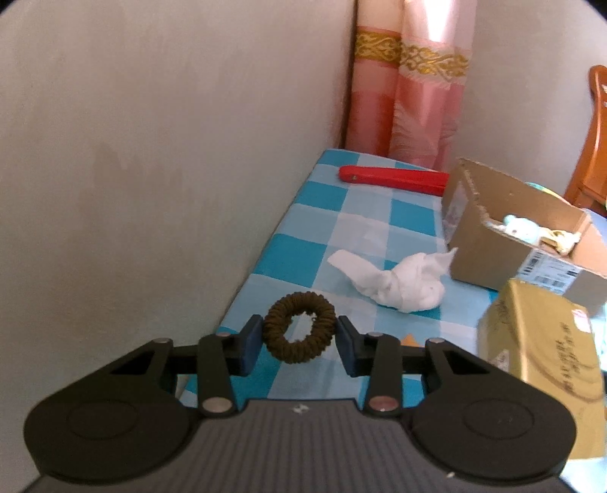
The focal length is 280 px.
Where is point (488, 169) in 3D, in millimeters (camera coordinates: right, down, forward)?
(223, -101, 268)

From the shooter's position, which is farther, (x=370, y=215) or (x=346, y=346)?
(x=370, y=215)

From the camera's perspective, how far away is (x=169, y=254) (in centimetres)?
12.7

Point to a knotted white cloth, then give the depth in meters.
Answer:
(401,283), 0.196 meters

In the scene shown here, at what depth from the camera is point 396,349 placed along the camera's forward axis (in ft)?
0.283

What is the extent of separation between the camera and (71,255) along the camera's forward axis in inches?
2.76

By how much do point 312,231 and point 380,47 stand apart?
0.400 metres

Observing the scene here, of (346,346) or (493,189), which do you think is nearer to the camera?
(346,346)

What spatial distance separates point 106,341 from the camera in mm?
92

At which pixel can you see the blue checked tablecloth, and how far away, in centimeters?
[303,250], 25.9 centimeters

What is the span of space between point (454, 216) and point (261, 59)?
9.10 inches

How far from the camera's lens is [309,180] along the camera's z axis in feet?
1.150

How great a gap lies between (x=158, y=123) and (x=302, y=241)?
0.187 m

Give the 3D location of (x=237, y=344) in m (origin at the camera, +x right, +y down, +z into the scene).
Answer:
(-0.023, 0.034, 0.100)

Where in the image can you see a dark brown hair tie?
(296, 355)

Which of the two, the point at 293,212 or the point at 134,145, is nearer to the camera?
the point at 134,145

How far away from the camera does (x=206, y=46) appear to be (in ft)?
0.330

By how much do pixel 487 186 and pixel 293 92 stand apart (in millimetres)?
249

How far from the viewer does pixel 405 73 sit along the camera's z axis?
0.384 m

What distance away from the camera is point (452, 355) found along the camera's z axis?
0.079 m
